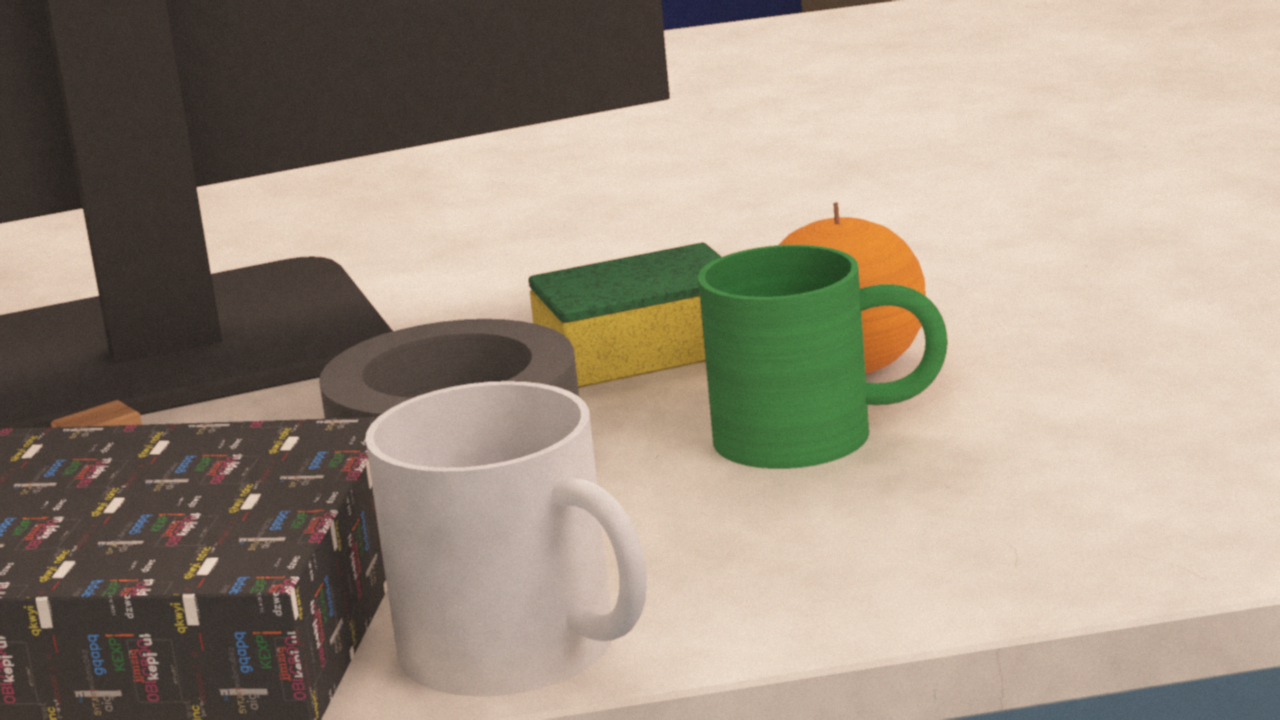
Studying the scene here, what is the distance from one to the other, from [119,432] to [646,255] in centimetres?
31.2

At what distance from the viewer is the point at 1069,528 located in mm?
986

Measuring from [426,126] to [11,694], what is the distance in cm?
47.2

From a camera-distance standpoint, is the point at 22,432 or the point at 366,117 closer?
the point at 22,432

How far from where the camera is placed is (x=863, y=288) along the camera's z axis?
1067 mm

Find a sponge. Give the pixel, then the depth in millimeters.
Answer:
(627, 312), 1170 millimeters

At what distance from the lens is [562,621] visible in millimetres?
900

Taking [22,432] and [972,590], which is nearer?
[972,590]

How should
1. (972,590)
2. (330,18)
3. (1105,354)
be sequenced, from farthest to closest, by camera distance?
(330,18), (1105,354), (972,590)

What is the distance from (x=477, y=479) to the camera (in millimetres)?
870

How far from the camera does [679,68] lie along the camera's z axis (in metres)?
1.716

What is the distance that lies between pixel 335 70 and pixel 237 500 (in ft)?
1.224

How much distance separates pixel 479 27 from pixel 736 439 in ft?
1.037

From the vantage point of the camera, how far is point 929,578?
95.7cm

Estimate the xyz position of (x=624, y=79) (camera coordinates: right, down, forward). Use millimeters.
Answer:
(-8, -150, 1310)

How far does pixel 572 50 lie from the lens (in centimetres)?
129.5

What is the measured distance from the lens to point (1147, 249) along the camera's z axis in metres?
1.282

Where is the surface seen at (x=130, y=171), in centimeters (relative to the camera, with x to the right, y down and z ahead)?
(-25.1, -9.3, 121.0)
